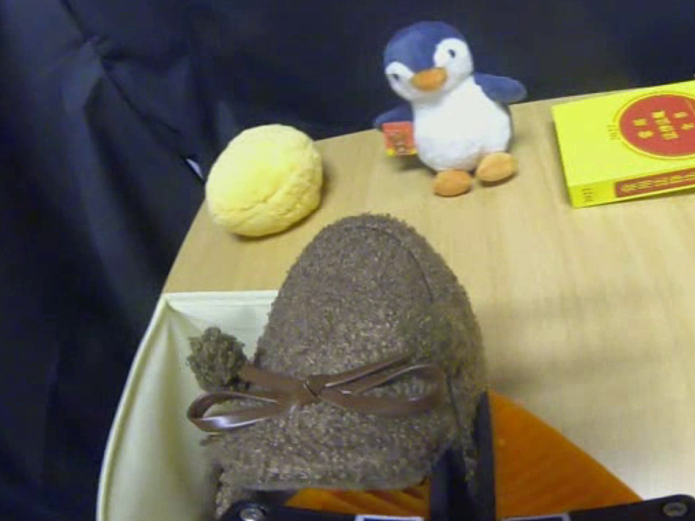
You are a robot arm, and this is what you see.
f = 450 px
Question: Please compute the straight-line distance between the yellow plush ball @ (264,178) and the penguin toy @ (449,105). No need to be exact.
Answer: Approximately 25 cm.

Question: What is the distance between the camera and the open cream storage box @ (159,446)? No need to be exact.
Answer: Approximately 32 cm.

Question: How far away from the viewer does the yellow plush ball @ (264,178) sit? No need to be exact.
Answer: Approximately 55 cm.

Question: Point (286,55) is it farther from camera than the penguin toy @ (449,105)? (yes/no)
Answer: Yes.

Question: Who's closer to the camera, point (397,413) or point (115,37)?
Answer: Point (397,413).

